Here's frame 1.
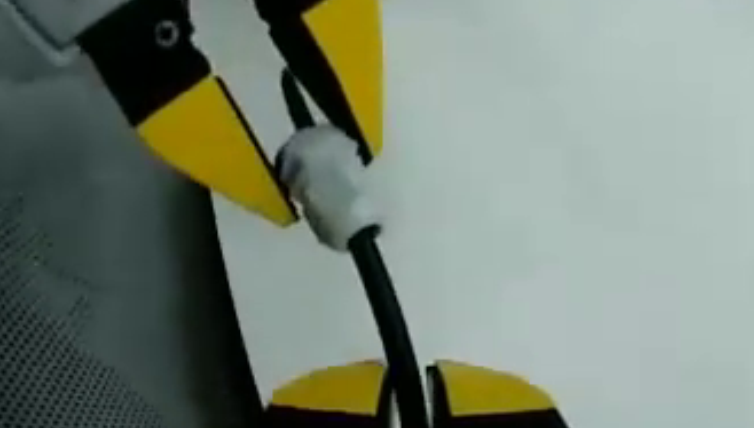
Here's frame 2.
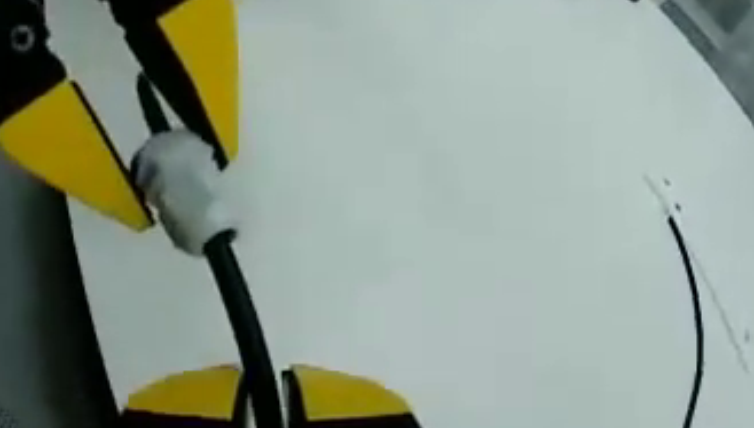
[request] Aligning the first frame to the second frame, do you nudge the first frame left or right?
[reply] left
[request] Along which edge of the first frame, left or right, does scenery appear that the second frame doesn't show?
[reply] left
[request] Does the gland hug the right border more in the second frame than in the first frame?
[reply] no
